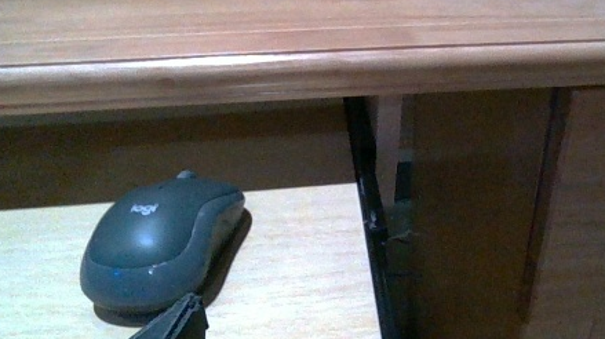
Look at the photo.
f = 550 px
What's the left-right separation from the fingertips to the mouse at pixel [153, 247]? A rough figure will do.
left 10 cm
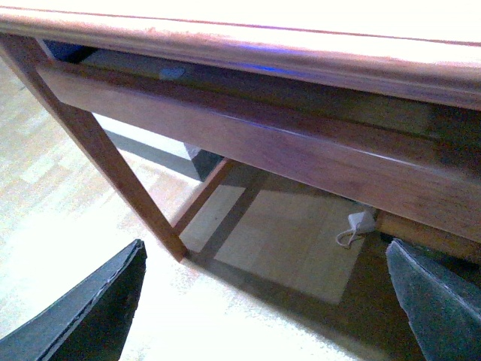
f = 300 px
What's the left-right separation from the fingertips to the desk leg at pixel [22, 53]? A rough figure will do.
left 28 cm
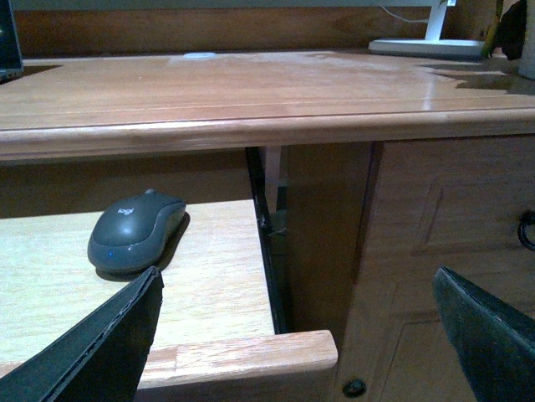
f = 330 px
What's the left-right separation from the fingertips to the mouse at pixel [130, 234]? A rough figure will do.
left 10 cm
